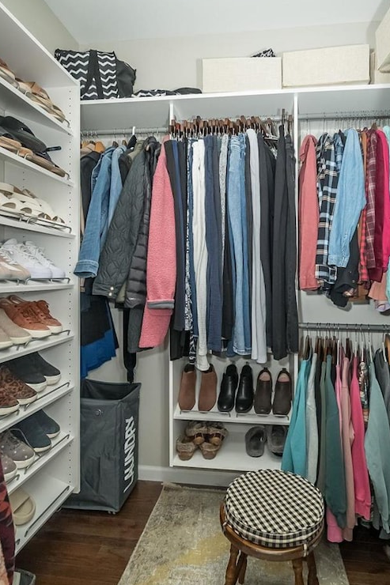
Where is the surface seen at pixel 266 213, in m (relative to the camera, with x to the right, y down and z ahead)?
(0.31, -0.35, 1.76)

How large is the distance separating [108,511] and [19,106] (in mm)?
1934

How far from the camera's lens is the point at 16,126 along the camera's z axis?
161cm

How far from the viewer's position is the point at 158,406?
2365mm

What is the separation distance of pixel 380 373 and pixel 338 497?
57cm

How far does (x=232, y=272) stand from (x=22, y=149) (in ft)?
3.16

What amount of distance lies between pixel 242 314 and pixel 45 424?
1004 mm

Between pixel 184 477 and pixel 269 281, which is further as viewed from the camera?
pixel 184 477

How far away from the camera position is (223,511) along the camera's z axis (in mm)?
1216

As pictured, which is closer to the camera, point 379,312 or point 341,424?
point 341,424

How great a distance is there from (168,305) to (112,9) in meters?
1.58

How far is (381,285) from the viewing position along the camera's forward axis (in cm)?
175

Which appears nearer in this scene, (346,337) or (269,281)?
(269,281)

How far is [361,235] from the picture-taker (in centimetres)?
174

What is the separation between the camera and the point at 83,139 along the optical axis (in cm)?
233

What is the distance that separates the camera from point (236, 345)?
179 centimetres

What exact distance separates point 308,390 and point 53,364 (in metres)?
1.21

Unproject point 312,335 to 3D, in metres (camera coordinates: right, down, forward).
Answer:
(0.63, 0.24, 2.15)

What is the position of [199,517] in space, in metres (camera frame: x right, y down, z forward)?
(0.02, 1.12, 1.93)

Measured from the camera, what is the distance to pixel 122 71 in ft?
7.11

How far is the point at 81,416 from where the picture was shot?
1.99 m
